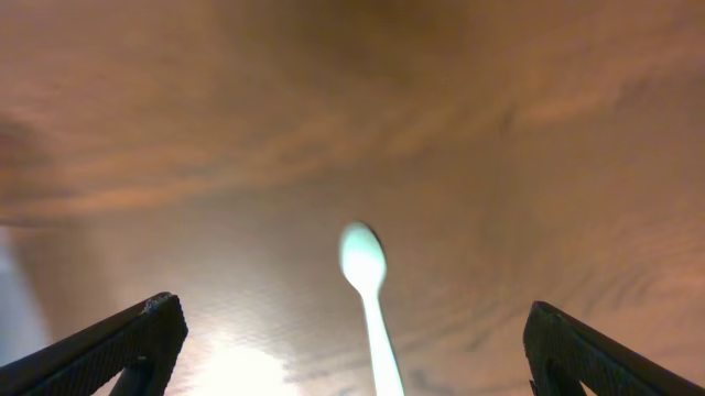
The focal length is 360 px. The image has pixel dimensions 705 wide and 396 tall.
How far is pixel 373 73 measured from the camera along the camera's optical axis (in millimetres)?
284

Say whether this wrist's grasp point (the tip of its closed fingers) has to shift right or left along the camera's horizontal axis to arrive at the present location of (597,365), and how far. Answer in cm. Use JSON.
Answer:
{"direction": "right", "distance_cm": 4.8}

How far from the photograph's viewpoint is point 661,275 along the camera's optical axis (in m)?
0.32

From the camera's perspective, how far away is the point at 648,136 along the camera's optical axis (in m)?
0.31

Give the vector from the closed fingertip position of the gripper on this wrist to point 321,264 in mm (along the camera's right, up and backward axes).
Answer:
(-22, -20, -193)

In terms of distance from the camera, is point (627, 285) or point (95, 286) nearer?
point (95, 286)

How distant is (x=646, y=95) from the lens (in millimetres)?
310

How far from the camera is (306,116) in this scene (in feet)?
0.92

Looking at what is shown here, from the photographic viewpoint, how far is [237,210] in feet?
0.91

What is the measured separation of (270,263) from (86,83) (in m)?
0.19

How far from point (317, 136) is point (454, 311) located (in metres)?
0.18

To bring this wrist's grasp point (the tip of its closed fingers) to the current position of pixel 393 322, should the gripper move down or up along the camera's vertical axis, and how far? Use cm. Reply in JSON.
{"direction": "down", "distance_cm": 7.0}

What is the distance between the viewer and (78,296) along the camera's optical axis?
0.27 metres

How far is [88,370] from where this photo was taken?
0.07 meters

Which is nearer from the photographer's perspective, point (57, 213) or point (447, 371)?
point (57, 213)

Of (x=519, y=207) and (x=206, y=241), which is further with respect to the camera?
(x=519, y=207)

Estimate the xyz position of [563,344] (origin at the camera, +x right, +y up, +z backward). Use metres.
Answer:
(0.047, -0.033, -0.078)

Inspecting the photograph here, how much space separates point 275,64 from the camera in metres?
0.28

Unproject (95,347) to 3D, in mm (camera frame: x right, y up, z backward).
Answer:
(-49, -29, -69)

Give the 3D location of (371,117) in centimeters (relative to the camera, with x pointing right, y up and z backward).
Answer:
(1.8, 6.3, -28.5)

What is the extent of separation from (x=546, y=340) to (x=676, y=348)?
1.206 feet

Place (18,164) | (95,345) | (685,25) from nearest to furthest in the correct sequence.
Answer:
(95,345), (18,164), (685,25)

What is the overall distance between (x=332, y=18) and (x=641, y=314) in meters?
0.38

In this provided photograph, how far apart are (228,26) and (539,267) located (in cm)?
32.2

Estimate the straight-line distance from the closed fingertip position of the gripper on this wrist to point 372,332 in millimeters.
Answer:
216

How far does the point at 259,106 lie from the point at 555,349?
250mm

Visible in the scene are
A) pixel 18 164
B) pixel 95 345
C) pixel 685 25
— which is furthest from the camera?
pixel 685 25
